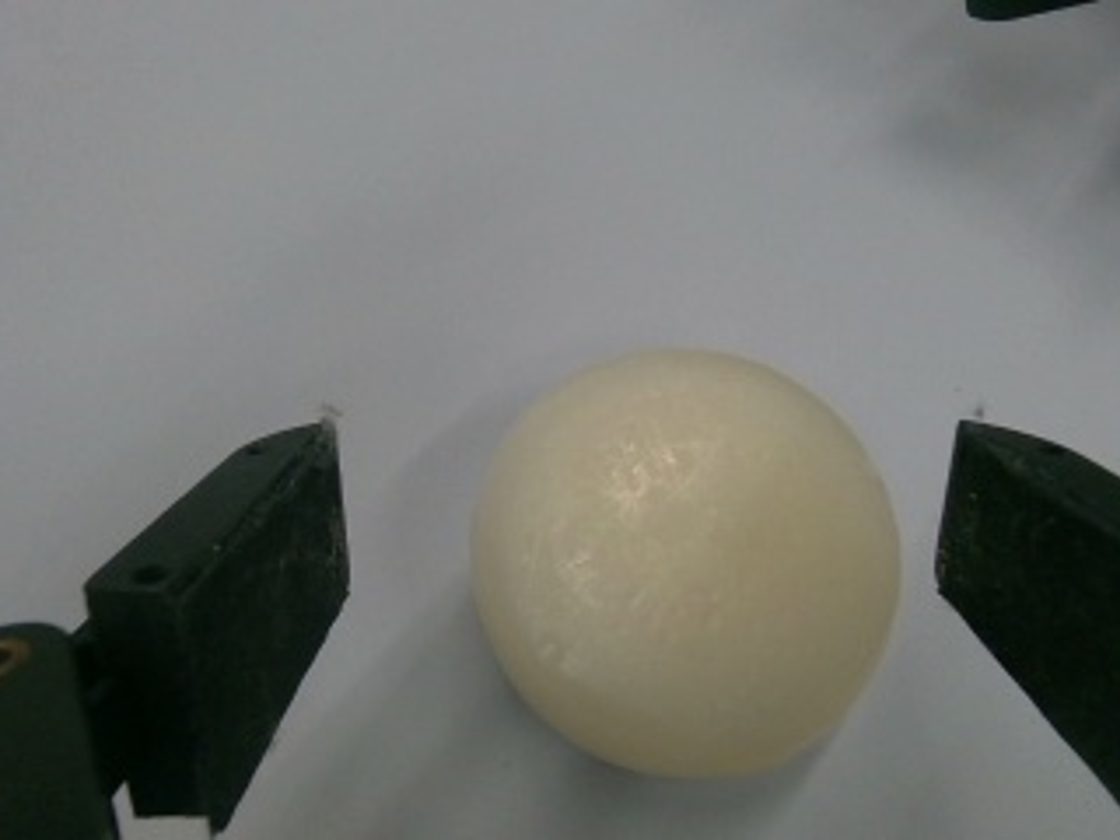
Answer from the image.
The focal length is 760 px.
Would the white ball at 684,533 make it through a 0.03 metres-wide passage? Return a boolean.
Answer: false
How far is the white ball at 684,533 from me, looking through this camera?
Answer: 4.2 inches
